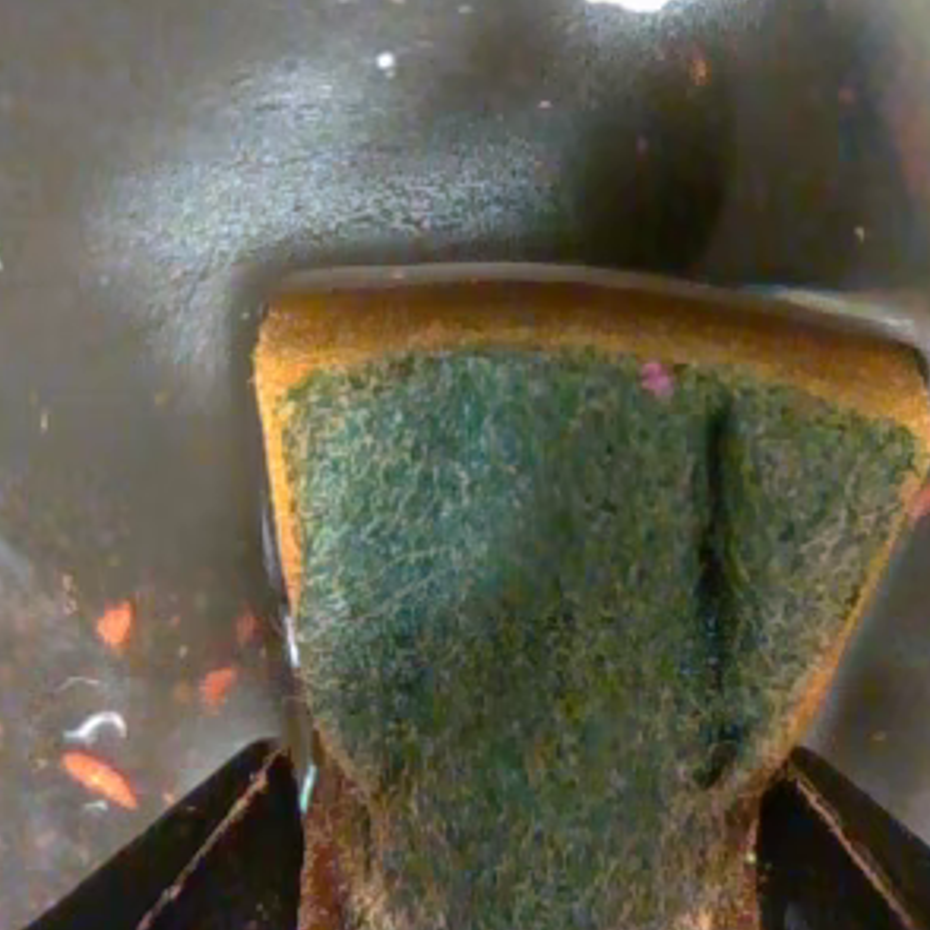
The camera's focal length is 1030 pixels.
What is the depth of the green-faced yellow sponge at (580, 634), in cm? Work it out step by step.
Actual size ≈ 4.4 cm
Edge pixels: (295, 634), (846, 634)
Size in the image = 846 - 295 = 551 px
Depth = focal length × actual size / size in the image = 1030 × 4.4 / 551 = 8.2 cm
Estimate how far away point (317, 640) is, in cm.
8.2
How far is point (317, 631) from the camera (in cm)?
8.2
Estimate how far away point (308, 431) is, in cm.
7.9
